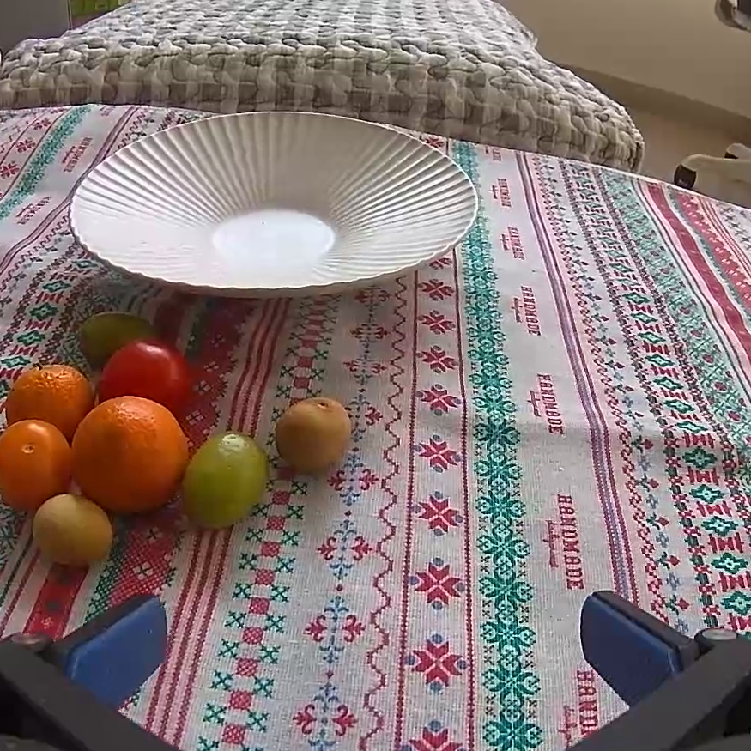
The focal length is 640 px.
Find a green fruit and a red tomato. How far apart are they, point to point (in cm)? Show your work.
Green fruit: at (228, 472), depth ≈ 20.6 cm
Red tomato: at (152, 372), depth ≈ 22.7 cm
Offset across the image ≈ 5.0 cm
Depth offset = 22.7 − 20.6 = 2.1 cm
Straight-line distance = √(offset across the image² + depth offset²) = √(5.0² + 2.1²) = 5.4 cm
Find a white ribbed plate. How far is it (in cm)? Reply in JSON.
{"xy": [271, 201], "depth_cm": 35.3}
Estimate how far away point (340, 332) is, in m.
0.285
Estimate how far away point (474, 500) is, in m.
0.228
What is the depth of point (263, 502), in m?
0.225
